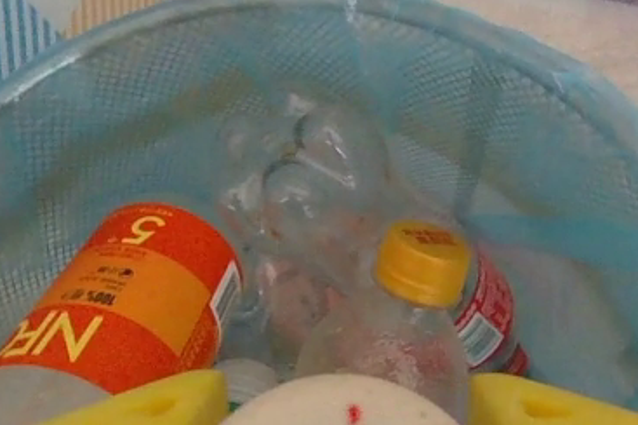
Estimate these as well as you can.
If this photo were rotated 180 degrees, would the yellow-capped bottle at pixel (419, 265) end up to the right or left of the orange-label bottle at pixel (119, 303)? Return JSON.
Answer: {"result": "left"}
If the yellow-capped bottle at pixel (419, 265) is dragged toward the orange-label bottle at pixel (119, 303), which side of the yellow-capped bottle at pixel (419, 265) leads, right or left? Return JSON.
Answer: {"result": "left"}
